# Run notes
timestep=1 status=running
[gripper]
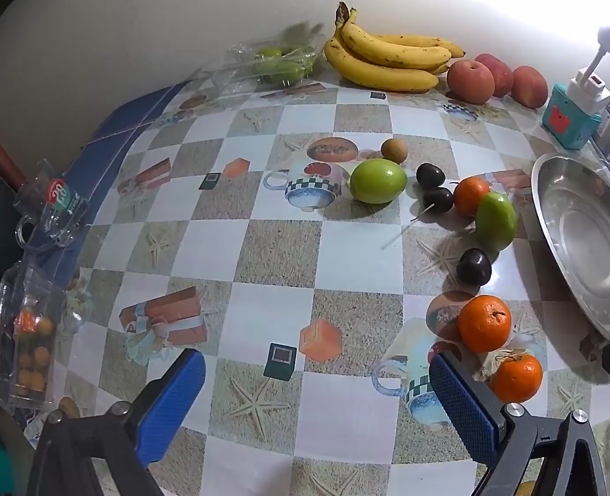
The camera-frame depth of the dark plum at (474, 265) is 17.0 centimeters.
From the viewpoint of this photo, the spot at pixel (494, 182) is 22.7 centimeters away.
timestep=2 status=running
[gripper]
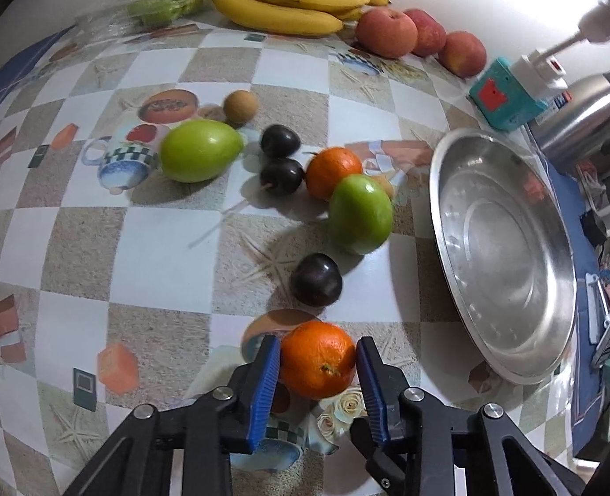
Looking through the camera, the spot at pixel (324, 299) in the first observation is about 19.5 centimeters away.
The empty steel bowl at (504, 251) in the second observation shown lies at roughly 20.6 centimeters from the camera.
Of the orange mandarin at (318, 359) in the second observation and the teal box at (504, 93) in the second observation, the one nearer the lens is the orange mandarin.
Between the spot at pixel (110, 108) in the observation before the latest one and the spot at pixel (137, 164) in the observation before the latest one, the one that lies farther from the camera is the spot at pixel (110, 108) in the observation before the latest one.
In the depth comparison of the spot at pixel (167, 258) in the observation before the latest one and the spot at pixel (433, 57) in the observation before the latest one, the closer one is the spot at pixel (167, 258) in the observation before the latest one.
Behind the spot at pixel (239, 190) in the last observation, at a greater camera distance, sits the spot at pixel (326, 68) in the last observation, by 5.4 centimeters.
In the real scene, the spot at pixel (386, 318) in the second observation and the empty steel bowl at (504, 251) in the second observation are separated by 15.1 centimeters, point to point.
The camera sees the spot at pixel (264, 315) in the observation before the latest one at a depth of 19.5 centimeters.
